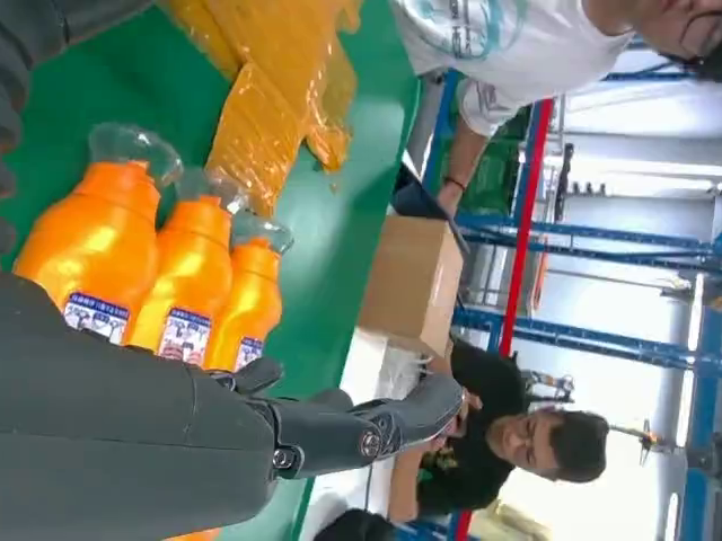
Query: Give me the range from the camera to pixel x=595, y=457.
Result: It's about 119.5 cm away.
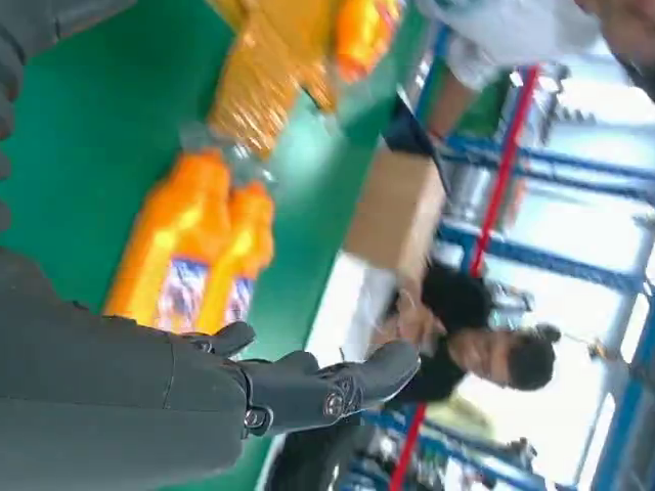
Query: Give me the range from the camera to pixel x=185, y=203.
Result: It's about 38.8 cm away.
